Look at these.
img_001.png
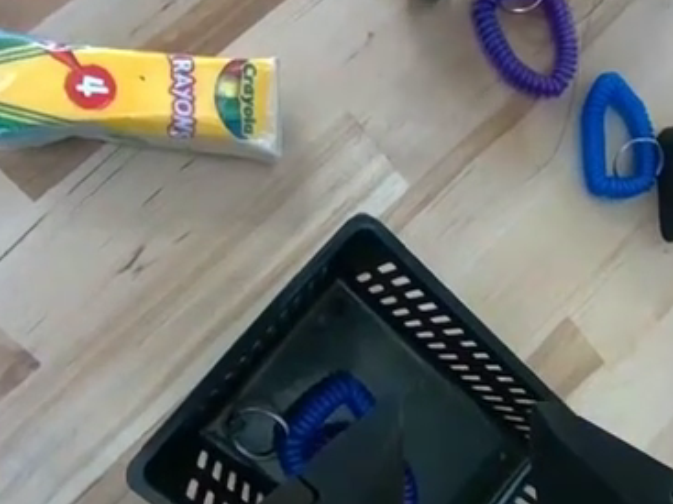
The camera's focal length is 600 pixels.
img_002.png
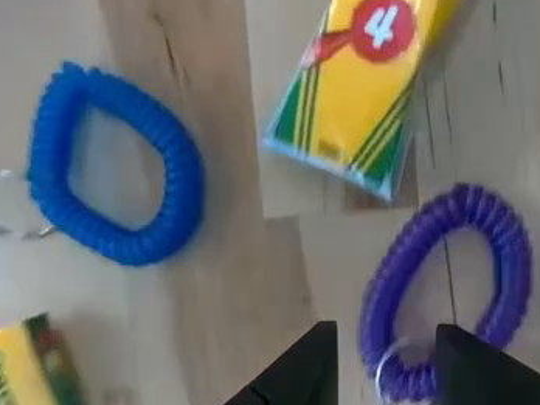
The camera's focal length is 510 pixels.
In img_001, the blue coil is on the right.
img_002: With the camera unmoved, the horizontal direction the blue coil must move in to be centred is right.
